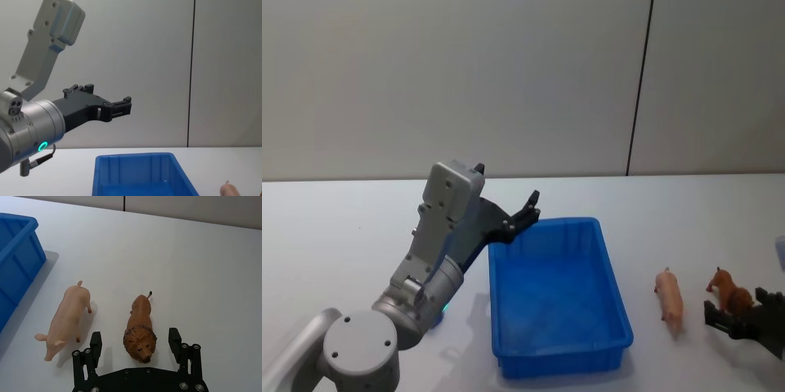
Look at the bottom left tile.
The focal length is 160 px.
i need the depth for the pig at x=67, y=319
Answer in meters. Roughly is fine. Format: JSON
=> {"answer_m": 0.18}
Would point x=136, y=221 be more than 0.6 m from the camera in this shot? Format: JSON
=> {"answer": false}
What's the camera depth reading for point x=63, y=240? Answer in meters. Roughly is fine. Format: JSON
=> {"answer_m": 0.33}
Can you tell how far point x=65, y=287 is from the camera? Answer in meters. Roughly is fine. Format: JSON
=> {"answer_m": 0.26}
